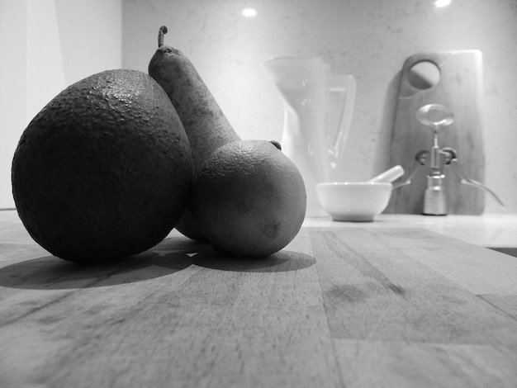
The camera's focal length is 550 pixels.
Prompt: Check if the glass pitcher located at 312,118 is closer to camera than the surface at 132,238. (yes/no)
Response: no

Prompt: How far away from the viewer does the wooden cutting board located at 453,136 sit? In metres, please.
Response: Seen from the camera, the wooden cutting board located at 453,136 lies at a depth of 0.860 m.

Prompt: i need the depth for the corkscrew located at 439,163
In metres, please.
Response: The camera depth at the corkscrew located at 439,163 is 0.833 m.

